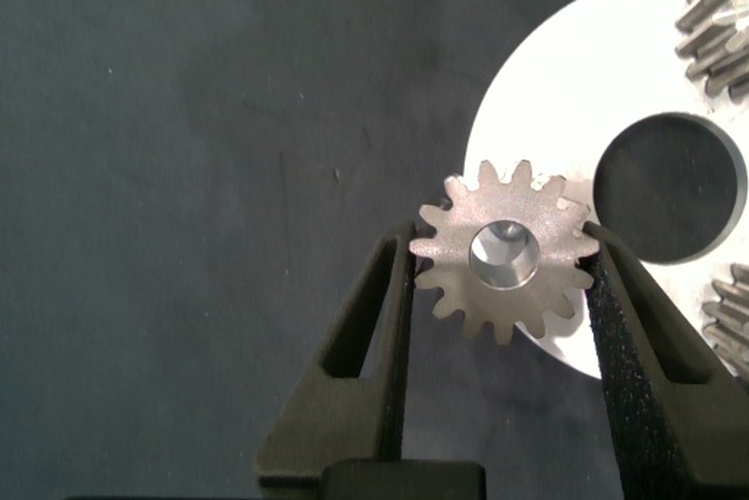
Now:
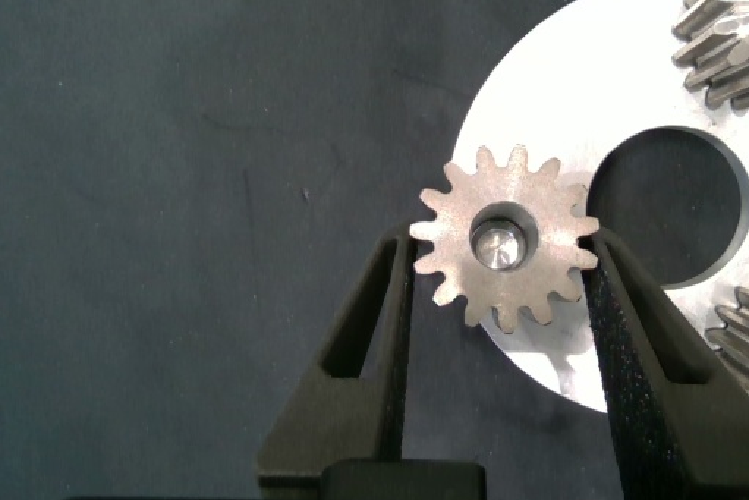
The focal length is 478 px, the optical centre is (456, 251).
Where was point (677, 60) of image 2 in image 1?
[680, 52]
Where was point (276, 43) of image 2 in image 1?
[310, 35]
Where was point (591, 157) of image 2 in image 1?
[601, 141]
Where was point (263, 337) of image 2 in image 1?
[294, 308]
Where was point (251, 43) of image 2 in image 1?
[287, 34]
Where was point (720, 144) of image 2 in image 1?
[718, 130]
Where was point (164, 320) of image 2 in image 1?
[202, 292]
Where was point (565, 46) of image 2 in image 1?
[577, 39]
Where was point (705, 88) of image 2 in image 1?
[705, 78]
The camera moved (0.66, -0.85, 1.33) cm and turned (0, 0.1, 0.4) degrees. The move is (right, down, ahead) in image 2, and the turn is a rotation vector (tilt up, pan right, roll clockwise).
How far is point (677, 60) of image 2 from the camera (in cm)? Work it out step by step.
Same point in image 1: (680, 52)
Lens distortion: small
Without the rotation = (680, 52) rotated by (0, -0.1, -0.4) degrees = (678, 51)
Shift in y = 51 - 60 = -9 px, too small to triangulate
Depth by eye ≈ 14.7 cm
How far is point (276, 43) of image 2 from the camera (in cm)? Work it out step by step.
Same point in image 1: (310, 35)
Lens distortion: small
Without the rotation = (310, 35) rotated by (0, -0.1, -0.4) degrees = (308, 36)
Shift in x = 308 - 276 = 32 px
Pixels from centre = 308 - 456 = -148 px
Depth = (focal length * move right - pixels from centre * move ahead) / shift = (478 * 0.66 - (-148) * 1.33) / 32 = (315.48 - (-196.84)) / 32 = 512.32 / 32 = 16.0 cm
